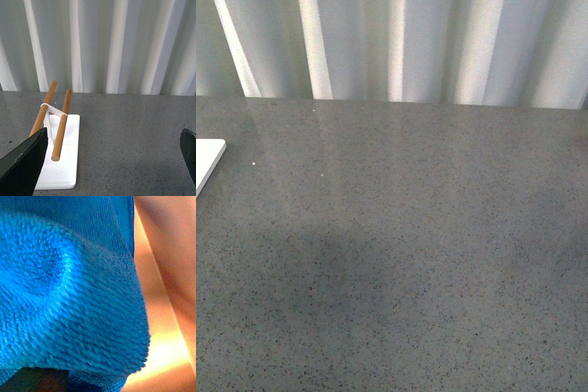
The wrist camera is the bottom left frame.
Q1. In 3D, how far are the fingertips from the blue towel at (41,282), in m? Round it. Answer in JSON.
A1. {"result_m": 0.05}

